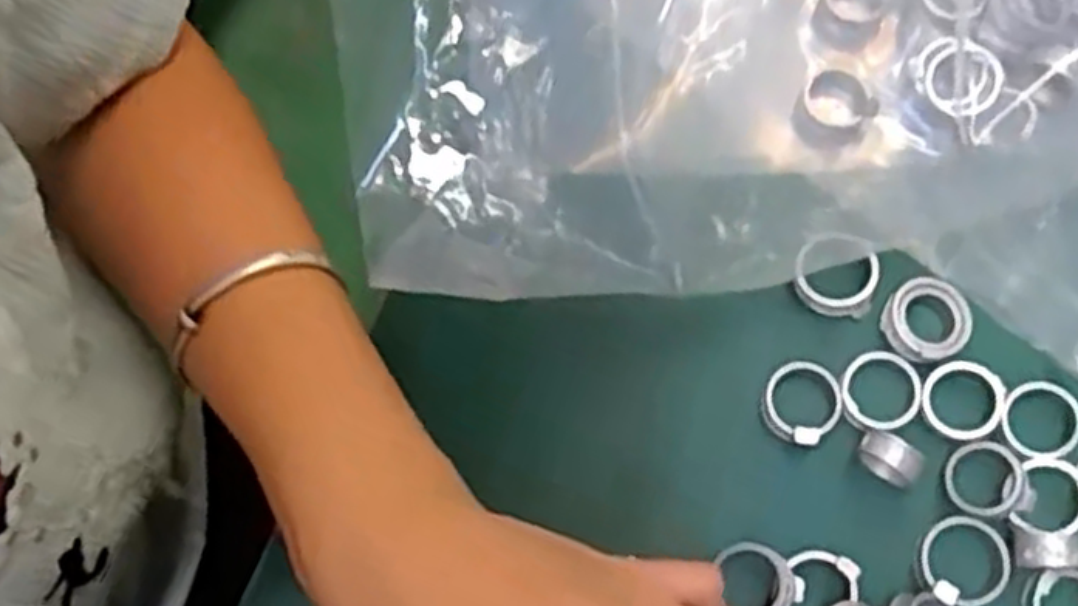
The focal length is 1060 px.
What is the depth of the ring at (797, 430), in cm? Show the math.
Opposite edges: (802, 360), (802, 447)
Real size ~ 2.9 cm
Size in pixels = 447 - 360 = 87 px
Depth = focal length * real size / size in pixels = 1060 * 2.9 / 87 = 35.3 cm
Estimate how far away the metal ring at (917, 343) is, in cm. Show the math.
Opposite edges: (880, 319), (972, 319)
Real size ~ 3.1 cm
Size in pixels = 972 - 880 = 92 px
Depth = focal length * real size / size in pixels = 1060 * 3.1 / 92 = 35.7 cm
